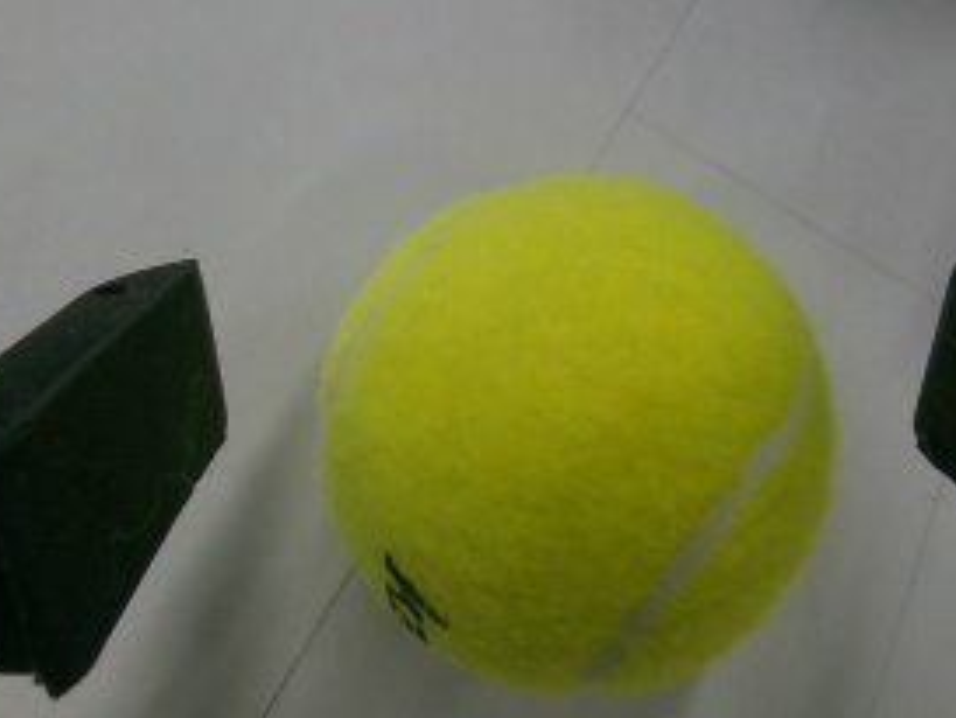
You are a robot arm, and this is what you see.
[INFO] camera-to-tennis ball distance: 7.3 cm
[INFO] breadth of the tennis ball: 5.9 cm
